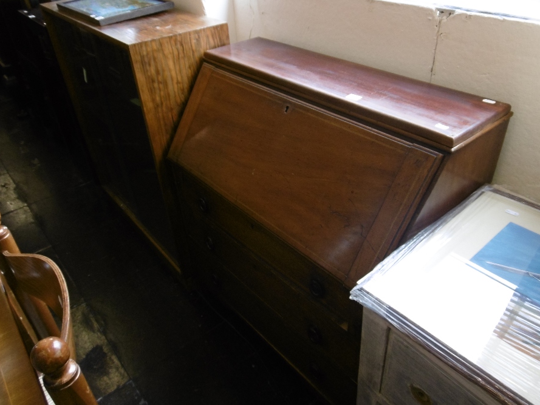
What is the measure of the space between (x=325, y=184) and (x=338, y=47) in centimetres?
64

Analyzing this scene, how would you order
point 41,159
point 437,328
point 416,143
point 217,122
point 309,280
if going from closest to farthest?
1. point 437,328
2. point 416,143
3. point 309,280
4. point 217,122
5. point 41,159

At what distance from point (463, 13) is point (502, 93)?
0.24 metres

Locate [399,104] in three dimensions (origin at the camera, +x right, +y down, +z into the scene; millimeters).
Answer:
(336, -255, 1026)

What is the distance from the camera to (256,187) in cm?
119

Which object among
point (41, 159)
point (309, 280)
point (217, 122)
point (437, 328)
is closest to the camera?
point (437, 328)

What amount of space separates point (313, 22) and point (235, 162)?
2.06 feet

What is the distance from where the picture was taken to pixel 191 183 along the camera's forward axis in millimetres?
1448

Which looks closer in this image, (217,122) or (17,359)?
(17,359)

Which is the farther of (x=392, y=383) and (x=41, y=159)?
(x=41, y=159)

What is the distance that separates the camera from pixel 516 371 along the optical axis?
2.12ft

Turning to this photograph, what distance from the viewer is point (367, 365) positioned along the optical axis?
0.89m

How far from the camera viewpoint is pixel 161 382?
5.22 ft

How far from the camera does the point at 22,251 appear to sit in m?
2.23

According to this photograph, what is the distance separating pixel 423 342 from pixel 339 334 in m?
0.41

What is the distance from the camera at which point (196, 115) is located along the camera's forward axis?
1450 mm

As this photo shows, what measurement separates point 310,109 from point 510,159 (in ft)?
1.90

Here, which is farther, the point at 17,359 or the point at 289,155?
the point at 289,155

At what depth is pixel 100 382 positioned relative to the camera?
1604mm

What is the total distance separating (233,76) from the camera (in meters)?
1.37

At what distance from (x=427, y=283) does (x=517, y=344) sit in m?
0.18

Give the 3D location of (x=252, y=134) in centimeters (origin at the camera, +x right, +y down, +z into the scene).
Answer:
(-5, -21, 125)

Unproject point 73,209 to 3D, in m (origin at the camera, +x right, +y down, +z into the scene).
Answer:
(-1.25, 0.04, 2.56)
